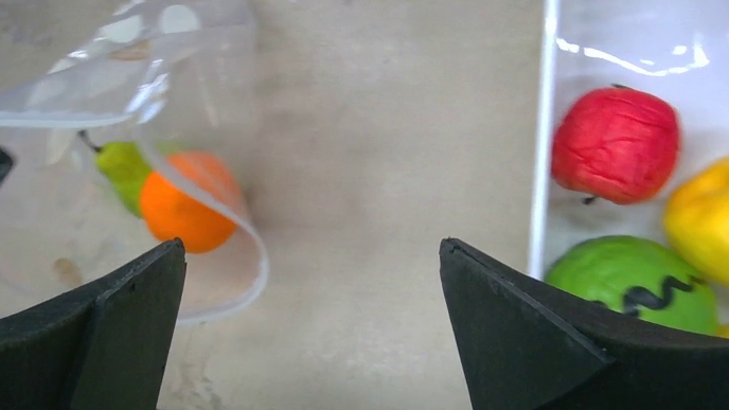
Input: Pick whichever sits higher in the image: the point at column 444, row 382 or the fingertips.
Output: the fingertips
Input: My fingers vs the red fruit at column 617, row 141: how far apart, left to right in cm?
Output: right: 16.0 cm
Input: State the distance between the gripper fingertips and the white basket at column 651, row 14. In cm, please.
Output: 28.9 cm
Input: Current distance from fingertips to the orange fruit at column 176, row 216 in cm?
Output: 19.0 cm
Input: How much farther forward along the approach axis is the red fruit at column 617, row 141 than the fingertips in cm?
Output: 9.7 cm
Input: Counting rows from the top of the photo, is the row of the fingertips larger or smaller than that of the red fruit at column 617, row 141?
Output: larger
